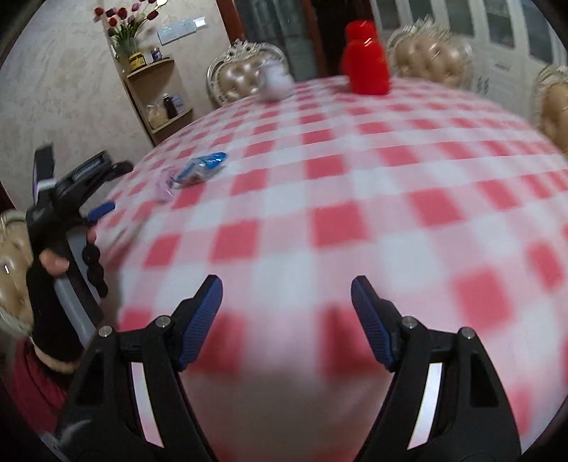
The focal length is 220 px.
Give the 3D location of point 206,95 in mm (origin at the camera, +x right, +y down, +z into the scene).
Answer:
(-500, -792, 1126)

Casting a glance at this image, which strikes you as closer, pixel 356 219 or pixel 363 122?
pixel 356 219

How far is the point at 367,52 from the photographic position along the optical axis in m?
0.42

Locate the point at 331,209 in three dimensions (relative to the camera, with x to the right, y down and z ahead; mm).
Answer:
(46, -14, 222)

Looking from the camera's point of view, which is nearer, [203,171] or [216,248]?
[216,248]

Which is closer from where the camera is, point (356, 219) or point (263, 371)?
point (263, 371)

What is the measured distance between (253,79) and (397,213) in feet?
4.30

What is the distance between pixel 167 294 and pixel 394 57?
1.41m

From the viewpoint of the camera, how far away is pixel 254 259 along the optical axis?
201 mm

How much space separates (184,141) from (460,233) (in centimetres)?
68.3

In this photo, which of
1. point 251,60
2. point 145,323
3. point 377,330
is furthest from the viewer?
point 251,60

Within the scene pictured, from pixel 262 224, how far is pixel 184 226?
11.4 centimetres

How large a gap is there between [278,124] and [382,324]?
47.6 centimetres

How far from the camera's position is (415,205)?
0.19 metres

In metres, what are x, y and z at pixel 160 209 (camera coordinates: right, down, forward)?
(-0.205, -0.022, 0.315)

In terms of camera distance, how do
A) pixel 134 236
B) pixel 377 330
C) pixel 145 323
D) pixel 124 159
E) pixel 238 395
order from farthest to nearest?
pixel 124 159, pixel 134 236, pixel 145 323, pixel 238 395, pixel 377 330

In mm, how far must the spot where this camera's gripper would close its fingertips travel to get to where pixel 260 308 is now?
50

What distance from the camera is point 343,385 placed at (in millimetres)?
106

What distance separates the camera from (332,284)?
0.16 m

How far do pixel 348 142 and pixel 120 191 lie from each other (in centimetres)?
58.8

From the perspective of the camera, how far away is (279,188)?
10.73 inches

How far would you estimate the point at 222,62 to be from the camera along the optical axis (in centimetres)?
101.1

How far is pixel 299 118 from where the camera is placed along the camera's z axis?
1.511 feet

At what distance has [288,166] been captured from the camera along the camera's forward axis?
0.31 m

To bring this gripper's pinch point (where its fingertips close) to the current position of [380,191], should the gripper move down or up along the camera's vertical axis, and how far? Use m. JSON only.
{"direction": "up", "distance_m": 0.071}

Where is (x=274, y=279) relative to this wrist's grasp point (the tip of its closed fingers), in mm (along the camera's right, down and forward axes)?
(-11, 11, 49)

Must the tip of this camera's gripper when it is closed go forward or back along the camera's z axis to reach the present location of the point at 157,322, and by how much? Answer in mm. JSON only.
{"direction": "back", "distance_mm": 58}
